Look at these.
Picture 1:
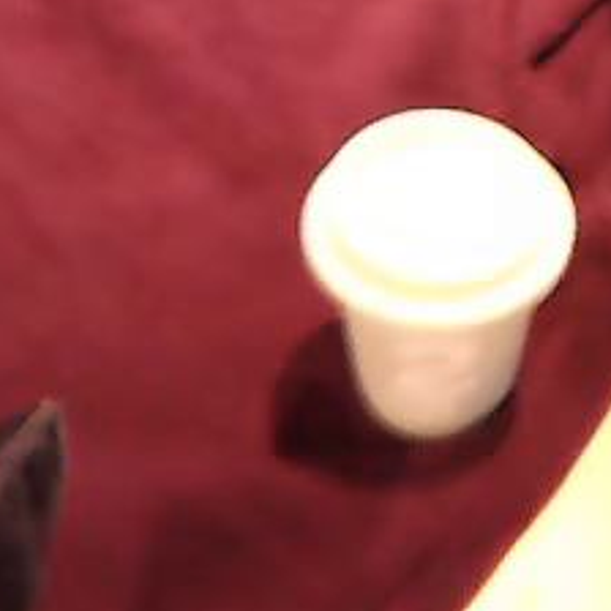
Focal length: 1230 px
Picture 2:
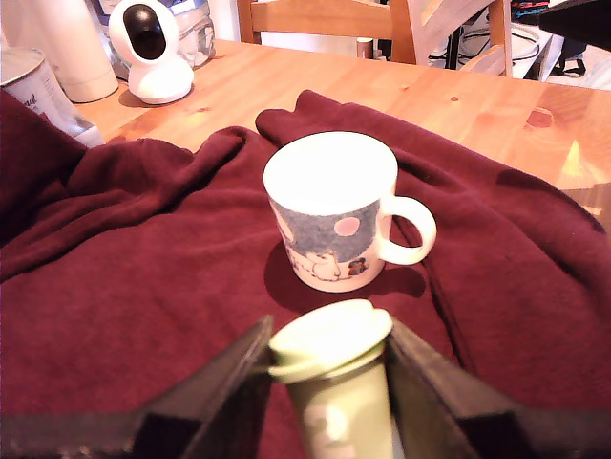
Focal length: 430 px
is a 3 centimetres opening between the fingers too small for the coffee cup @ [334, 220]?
yes

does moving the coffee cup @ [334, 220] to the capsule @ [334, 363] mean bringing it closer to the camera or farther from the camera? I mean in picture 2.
closer

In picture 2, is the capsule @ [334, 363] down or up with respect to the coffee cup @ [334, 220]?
down

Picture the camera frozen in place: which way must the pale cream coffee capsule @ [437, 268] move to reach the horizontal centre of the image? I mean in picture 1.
left

